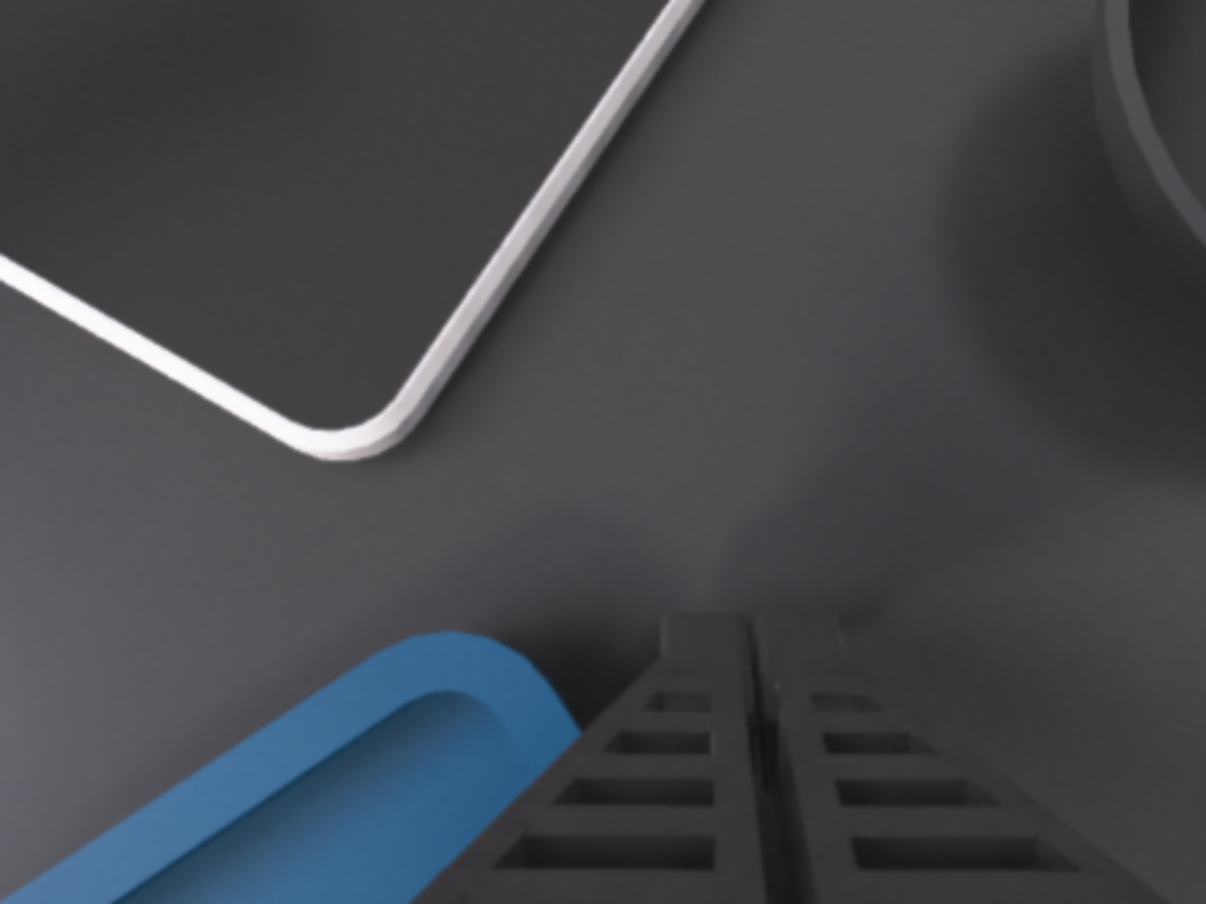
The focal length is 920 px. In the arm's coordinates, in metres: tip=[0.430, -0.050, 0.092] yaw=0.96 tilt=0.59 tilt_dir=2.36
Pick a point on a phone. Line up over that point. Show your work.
Phone: pixel (319, 81)
Spot straight below the gripper: (739, 650)
Offset right in the picture: about -0.056 m
Offset up in the picture: about 0.071 m
Picture right, in the arm's axes = (cos(yaw), sin(yaw)) = (cos(0.96), sin(0.96)) = (0.574, 0.819)
Picture up, in the arm's axes = (-sin(yaw), cos(yaw)) = (-0.819, 0.574)
Move = offset right * picture right + offset up * picture up = -0.056 * (0.574, 0.819) + 0.071 * (-0.819, 0.574) = (-0.090, -0.005) m
New position = tip + move = (0.430, -0.050) + (-0.090, -0.005) = (0.340, -0.055) m
Length of the move = sqrt((-0.090)^2 + (-0.005)^2) = 0.090 m
Lined up before moving (within 0.02 m)? 0.090 >= 0.02, so no
